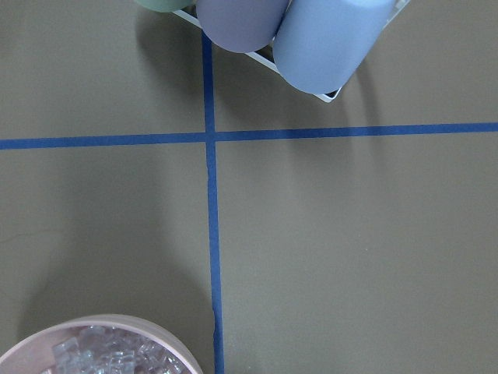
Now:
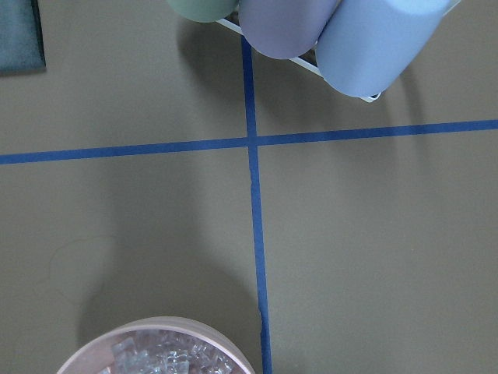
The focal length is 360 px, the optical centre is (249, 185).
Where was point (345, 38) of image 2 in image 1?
[298, 32]
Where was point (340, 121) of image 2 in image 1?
[298, 119]
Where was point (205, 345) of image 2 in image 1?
[153, 345]
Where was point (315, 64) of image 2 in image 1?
[272, 60]
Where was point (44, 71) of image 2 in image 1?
out of view
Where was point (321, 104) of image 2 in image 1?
[280, 102]
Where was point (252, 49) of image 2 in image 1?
[211, 43]
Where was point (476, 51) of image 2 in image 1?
[431, 57]
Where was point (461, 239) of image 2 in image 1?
[413, 240]
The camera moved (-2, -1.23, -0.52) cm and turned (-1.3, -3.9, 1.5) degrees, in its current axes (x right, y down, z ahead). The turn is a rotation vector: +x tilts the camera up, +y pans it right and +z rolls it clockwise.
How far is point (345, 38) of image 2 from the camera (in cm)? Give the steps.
Match in image 1: (298, 32)
Lens distortion: small
With the camera's turn undone = (298, 32) rotated by (1.3, 3.9, -1.5) degrees = (320, 19)
Disparity in x = 320 - 345 = -25 px
Pixels from centre = 320 - 249 = 71 px
Depth = (focal length × move right - pixels from centre × move ahead) / disparity = (360 × (-2) - 71 × (-0.52)) / (-25) = (-720 - (-36.92)) / (-25) = -683.08 / (-25) = 27.3 cm
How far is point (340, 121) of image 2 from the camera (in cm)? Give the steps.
Match in image 1: (298, 119)
Lens distortion: small
With the camera's turn undone = (298, 119) rotated by (1.3, 3.9, -1.5) degrees = (322, 108)
Disparity in x = 322 - 340 = -18 px
Pixels from centre = 322 - 249 = 73 px
Depth = (focal length × move right - pixels from centre × move ahead) / disparity = (360 × (-2) - 73 × (-0.52)) / (-18) = (-720 - (-37.96)) / (-18) = -682.04 / (-18) = 37.9 cm
